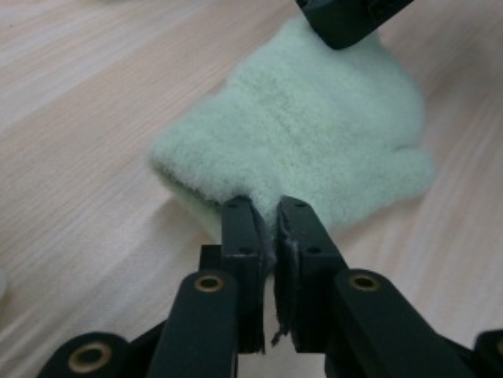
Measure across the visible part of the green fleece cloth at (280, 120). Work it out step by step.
Physical size ≈ 6.9 cm
Edge pixels: (236, 69), (362, 217)
Size in pixels = √((362 - 236)² + (217 - 69)²) = 194 px
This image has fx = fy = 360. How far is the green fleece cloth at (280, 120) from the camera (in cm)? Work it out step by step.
Depth = focal length · physical size / size in pixels = 360 · 6.9 / 194 = 12.8 cm
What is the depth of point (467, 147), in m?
0.17
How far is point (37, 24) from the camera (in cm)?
16.1
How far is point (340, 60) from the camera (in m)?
0.13
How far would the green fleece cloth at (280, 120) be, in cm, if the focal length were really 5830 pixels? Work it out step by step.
Depth = focal length · physical size / size in pixels = 5830 · 6.9 / 194 = 207.4 cm
